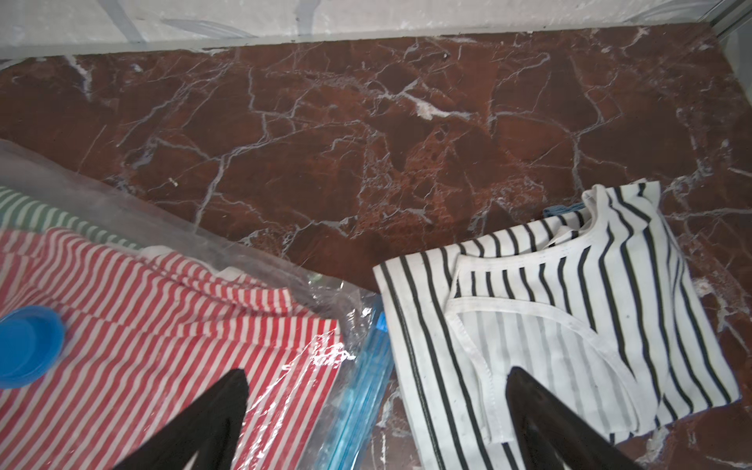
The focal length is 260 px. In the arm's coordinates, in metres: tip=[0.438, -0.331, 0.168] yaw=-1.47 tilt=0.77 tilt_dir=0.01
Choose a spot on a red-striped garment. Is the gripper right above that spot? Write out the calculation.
Red-striped garment: pixel (163, 325)
Spot straight below the gripper: (360, 345)
Gap right in the picture ≈ -0.158 m
Gap up in the picture ≈ 0.015 m
Picture right, in the arm's axes = (cos(yaw), sin(yaw)) = (cos(-1.47), sin(-1.47)) = (0.101, -0.995)
Picture up, in the arm's axes = (-sin(yaw), cos(yaw)) = (0.995, 0.101)
Move = gap right × picture right + gap up × picture up = -0.158 × (0.101, -0.995) + 0.015 × (0.995, 0.101) = (-0.001, 0.159) m
Goal = tip + move = (0.438, -0.331) + (-0.001, 0.159) = (0.437, -0.172) m
Length of the move = √((-0.001)² + 0.159²) = 0.159 m
Lined up (within 0.02 m)? 0.159 ≥ 0.02, so no
